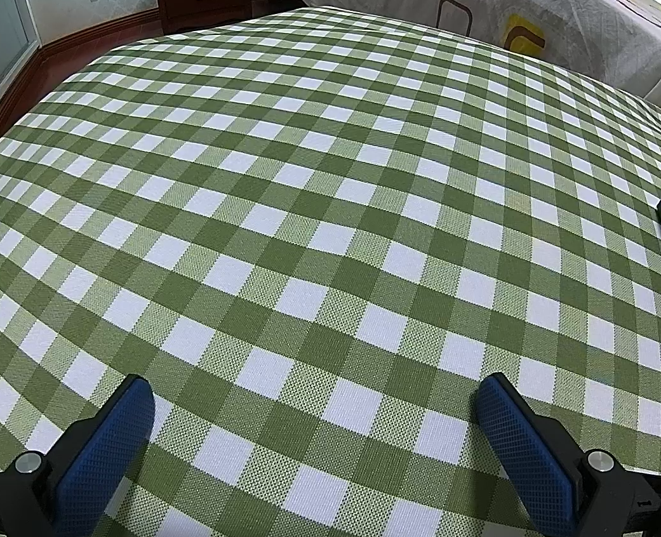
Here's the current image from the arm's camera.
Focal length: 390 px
Is the gap between the camera and the point at (x=447, y=239) smaller than 30 centimeters? (yes/no) -> Yes.
If you measured straight from the point at (x=7, y=427) to the point at (x=447, y=239) with a ruler, what would you get? -> 18.4 centimeters.
what is distance of the point at (x=100, y=88) to the camera -> 22.4 centimeters.
I'm trying to figure out if the point at (x=292, y=52) or the point at (x=248, y=338) is closer to the camera. Which? -> The point at (x=248, y=338).
camera to the point at (x=415, y=365) distance pls -> 12.0 centimeters.
